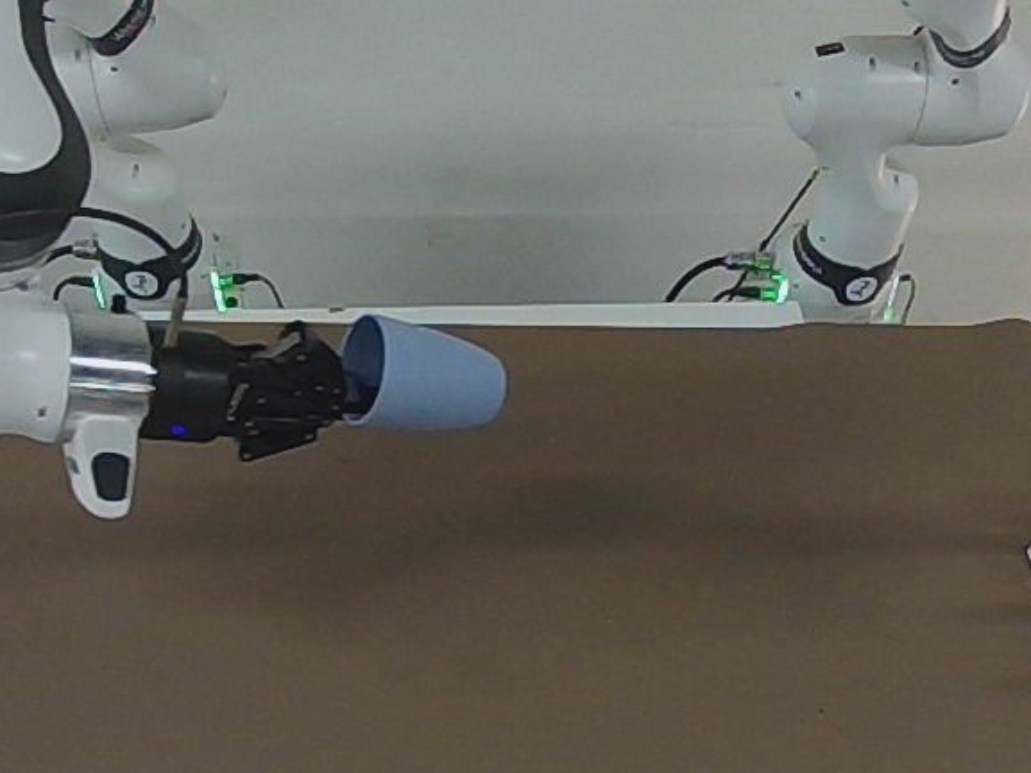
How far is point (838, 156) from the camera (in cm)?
117.0
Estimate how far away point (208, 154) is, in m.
1.776
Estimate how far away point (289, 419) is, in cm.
76.6
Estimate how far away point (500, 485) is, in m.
1.109
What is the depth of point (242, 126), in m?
1.736
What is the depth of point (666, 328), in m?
1.246
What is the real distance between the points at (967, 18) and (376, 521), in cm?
73.1
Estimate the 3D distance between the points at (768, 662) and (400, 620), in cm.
33.8
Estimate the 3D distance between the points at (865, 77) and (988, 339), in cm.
32.7
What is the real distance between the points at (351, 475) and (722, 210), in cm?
108.5
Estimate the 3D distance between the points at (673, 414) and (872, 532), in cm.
23.8
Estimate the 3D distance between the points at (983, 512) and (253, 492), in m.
0.727
